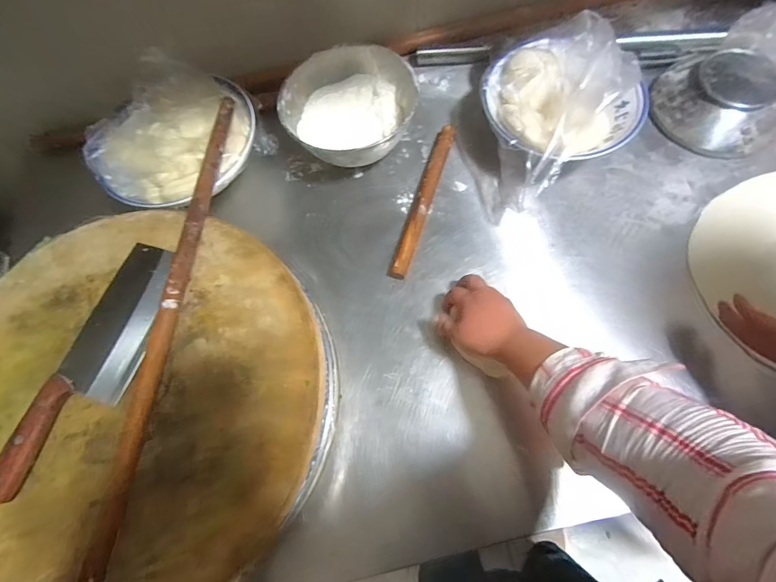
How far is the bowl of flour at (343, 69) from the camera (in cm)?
63.3
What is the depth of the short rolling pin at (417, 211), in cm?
61.2
